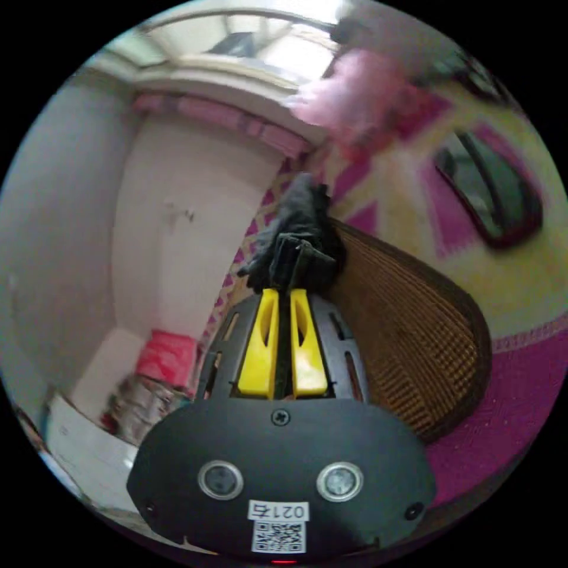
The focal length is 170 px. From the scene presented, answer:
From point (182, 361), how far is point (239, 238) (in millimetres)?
2133

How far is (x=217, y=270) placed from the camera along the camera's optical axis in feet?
7.000

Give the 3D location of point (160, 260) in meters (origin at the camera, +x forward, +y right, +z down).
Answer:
(1.961, -1.754, -0.397)

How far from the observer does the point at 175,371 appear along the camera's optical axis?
6.894 feet

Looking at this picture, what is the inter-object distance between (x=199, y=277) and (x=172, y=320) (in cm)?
103.6

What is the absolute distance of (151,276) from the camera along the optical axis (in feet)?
6.696

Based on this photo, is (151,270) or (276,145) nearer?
(276,145)

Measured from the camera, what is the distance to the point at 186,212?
173.8 centimetres

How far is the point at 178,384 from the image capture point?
6.497 ft

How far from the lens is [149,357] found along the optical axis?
6.892ft

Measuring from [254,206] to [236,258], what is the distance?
26.69 inches

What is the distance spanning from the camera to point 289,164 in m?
1.531

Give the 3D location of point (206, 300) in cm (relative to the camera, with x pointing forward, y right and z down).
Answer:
(233.8, -117.6, 18.0)

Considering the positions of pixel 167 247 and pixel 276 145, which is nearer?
pixel 276 145

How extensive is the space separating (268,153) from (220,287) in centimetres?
181.7

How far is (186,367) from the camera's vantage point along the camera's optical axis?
87.93 inches
